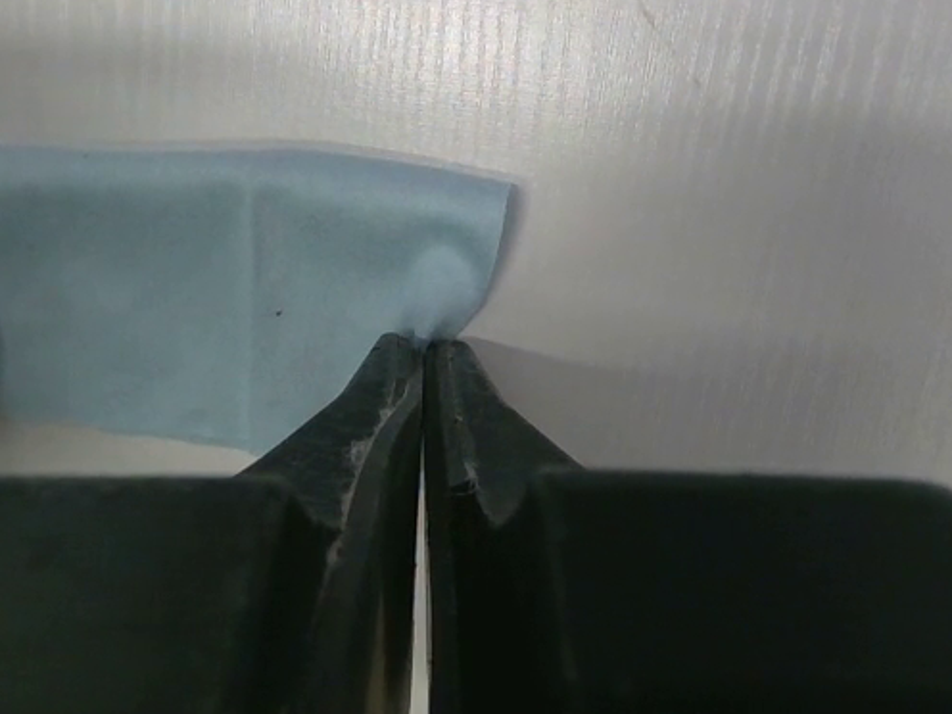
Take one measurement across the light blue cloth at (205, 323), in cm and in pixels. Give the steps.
Actual size ~ 6.5 cm
Opposite edges: (204, 439), (208, 150)
Apparent size = sqrt((208 - 204)**2 + (439 - 150)**2) = 289 px
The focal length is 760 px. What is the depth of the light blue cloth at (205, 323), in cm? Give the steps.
Depth = focal length * actual size / apparent size = 760 * 6.5 / 289 = 17.1 cm
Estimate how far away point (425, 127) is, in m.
0.147
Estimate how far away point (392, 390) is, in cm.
11.1
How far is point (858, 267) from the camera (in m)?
0.131
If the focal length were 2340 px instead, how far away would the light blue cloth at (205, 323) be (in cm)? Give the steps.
Depth = focal length * actual size / apparent size = 2340 * 6.5 / 289 = 52.6 cm
